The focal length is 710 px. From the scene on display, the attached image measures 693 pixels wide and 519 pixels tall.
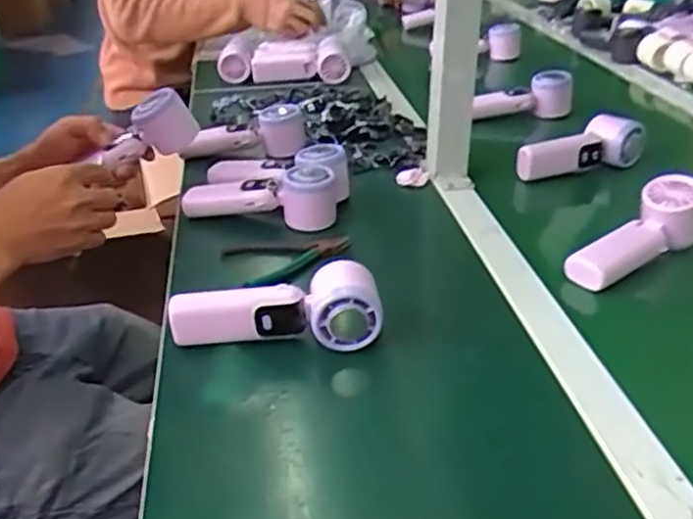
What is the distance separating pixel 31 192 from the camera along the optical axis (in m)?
0.598

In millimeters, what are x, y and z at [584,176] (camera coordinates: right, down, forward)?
(294, -102, 877)

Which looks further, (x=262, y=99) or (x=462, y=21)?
(x=262, y=99)

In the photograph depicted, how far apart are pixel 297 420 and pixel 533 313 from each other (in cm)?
23.8

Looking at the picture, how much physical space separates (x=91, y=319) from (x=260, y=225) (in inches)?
12.63

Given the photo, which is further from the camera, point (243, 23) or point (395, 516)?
point (243, 23)

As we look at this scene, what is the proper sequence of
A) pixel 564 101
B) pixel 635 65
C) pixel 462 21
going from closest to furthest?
pixel 462 21, pixel 564 101, pixel 635 65

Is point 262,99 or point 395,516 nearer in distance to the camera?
point 395,516

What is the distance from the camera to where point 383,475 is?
626 mm

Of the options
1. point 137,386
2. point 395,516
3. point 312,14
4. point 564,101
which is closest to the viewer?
point 395,516

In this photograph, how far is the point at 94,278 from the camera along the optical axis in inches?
43.75

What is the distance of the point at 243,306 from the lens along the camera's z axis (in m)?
0.558

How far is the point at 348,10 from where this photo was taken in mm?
1319

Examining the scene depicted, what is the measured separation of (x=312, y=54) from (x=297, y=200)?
0.534m

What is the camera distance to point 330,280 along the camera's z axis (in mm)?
570

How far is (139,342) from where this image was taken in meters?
0.935

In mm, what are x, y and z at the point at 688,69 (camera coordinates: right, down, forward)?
(556, -310, 1160)

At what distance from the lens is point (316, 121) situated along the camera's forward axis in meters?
1.006

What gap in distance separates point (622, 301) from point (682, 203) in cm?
44.5

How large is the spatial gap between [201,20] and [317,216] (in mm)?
726

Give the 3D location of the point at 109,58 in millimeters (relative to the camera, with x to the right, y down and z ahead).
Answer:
(-510, -433, 1515)

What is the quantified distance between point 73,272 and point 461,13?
687mm

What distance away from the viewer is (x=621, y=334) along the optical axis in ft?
3.701
